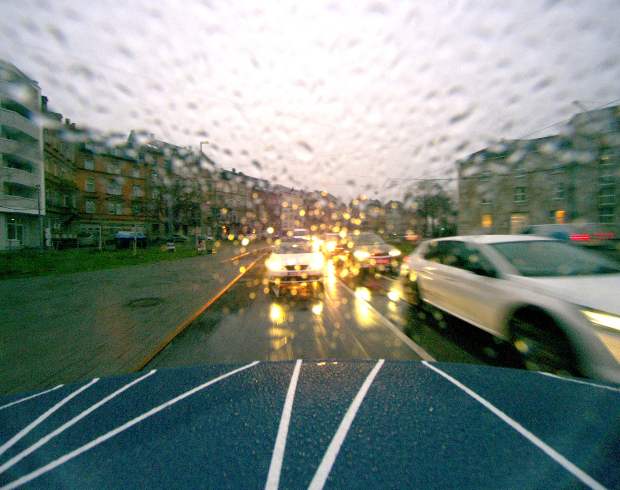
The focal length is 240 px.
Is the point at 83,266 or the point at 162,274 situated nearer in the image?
the point at 162,274

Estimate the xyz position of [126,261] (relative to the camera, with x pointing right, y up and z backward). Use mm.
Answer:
(-10561, -937, -13562)

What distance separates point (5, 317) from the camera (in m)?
4.48

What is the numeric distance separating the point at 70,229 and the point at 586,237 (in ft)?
185

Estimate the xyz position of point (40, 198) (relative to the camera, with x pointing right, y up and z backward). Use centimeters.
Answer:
(-3092, 535, -2634)

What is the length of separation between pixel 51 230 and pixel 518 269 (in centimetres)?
4397

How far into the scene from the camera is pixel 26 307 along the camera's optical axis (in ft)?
16.8

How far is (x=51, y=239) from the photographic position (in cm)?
2930

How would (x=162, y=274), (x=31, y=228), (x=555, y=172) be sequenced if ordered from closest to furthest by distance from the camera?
1. (x=162, y=274)
2. (x=31, y=228)
3. (x=555, y=172)

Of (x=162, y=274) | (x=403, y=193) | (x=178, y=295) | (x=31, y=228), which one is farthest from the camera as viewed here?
(x=403, y=193)

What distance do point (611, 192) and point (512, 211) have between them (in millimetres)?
8953

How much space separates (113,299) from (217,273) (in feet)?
14.3

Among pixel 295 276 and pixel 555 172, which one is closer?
pixel 295 276

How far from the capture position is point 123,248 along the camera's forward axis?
24.4m

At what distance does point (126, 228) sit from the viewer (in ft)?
144

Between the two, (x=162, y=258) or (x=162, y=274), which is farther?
(x=162, y=258)

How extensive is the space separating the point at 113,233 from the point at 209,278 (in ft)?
152

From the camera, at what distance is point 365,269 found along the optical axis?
30.2 feet

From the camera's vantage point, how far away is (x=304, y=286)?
26.0 ft

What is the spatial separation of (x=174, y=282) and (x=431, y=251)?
25.8 feet

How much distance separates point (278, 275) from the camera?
22.9 ft

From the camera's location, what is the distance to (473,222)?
1518 inches

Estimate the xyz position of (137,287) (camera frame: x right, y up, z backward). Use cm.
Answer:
(-531, -130, -726)
